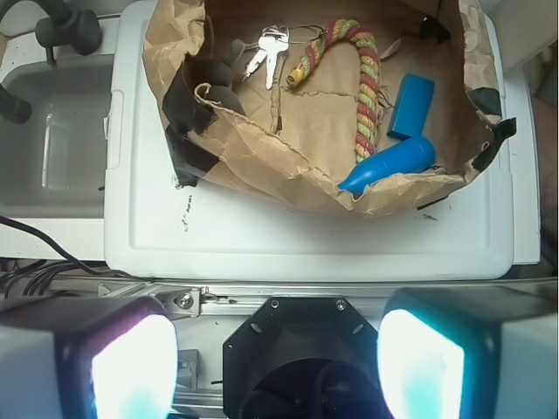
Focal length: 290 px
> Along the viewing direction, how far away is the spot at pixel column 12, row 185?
334 mm
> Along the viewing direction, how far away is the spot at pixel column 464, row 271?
269 mm
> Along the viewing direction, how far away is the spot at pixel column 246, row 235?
279 mm
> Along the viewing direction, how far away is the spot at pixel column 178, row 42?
180 mm
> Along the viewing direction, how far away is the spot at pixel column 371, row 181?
246 mm
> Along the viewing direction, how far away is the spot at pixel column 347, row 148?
284 mm
